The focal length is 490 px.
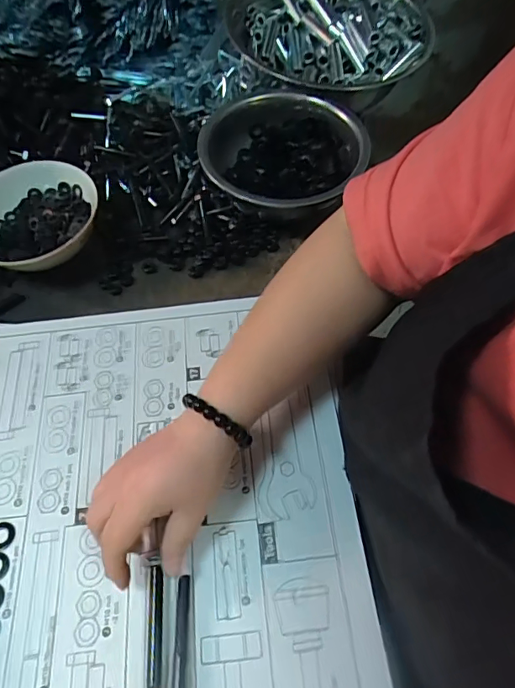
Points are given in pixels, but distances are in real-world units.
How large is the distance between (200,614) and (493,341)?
26.1cm

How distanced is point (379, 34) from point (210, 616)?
653 millimetres

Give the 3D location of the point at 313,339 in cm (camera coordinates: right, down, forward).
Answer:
(4.1, -0.3, 35.6)

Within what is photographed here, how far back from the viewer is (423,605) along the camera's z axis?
263 mm

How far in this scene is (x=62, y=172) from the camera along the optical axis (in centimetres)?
53.5

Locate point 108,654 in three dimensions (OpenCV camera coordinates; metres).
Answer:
(-0.098, 0.205, 0.326)

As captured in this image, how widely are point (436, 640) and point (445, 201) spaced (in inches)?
9.26

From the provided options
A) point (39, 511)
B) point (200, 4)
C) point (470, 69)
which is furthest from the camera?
point (470, 69)

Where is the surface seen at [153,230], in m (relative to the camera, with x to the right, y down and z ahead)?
(-0.115, -0.126, 0.537)

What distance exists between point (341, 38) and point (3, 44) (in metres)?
0.42

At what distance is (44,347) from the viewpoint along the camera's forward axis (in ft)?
1.47

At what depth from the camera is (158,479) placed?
31.8 centimetres

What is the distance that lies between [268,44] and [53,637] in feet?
2.22

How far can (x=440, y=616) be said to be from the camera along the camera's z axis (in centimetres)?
24.8

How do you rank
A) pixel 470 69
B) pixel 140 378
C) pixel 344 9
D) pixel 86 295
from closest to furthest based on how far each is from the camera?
pixel 140 378
pixel 86 295
pixel 344 9
pixel 470 69

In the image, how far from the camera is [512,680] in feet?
0.67

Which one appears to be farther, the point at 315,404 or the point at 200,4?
the point at 200,4

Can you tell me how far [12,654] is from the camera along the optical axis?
0.33m

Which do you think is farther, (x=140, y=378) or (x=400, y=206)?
(x=140, y=378)

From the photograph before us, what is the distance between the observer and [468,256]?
267 mm

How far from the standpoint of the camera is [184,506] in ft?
1.06

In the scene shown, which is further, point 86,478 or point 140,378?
point 140,378

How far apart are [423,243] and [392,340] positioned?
0.07 m
